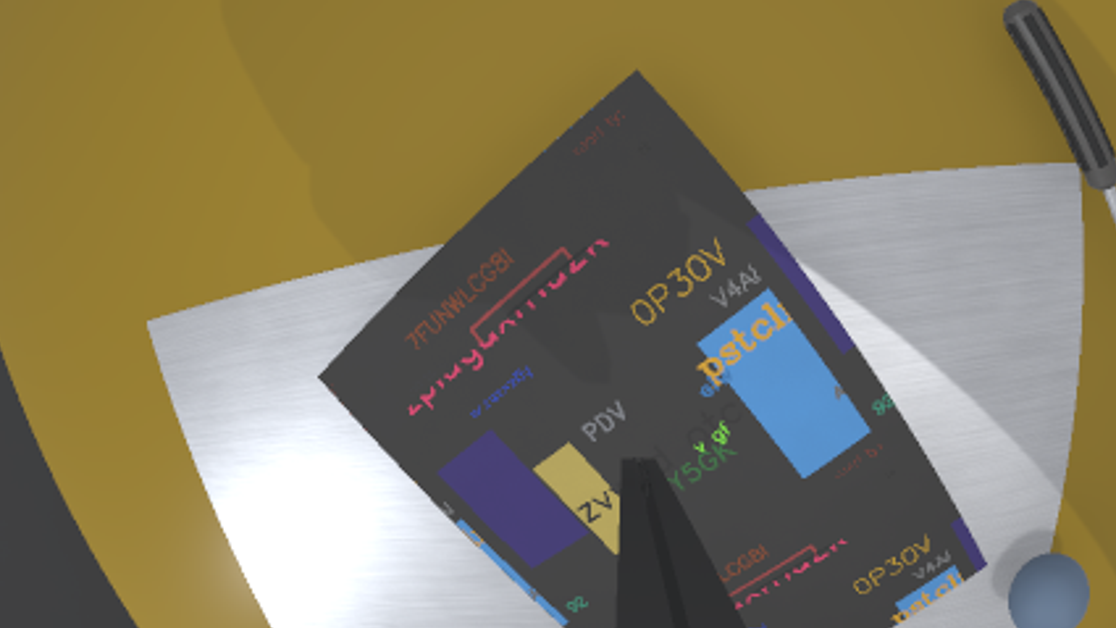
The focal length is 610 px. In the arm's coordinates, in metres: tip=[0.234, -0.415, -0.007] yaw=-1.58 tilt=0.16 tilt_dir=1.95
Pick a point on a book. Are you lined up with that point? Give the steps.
Book: at (670, 366)
Spot straight below the gripper: (644, 406)
Error right in the image ≈ 0.008 m
Error up in the image ≈ 0.015 m
Image right, in the arm's axes = (cos(yaw), sin(yaw)) = (cos(-1.58), sin(-1.58)) = (-0.009, -1.000)
Image up, in the arm's axes = (-sin(yaw), cos(yaw)) = (1.000, -0.009)
Move = error right × image right + error up × image up = 0.008 × (-0.009, -1.000) + 0.015 × (1.000, -0.009) = (0.015, -0.008) m
Goal = tip + move = (0.234, -0.415) + (0.015, -0.008) = (0.249, -0.423) m
Length of the move = √(0.015² + (-0.008)²) = 0.017 m
Lined up (within 0.02 m)? 0.017 < 0.02, so yes
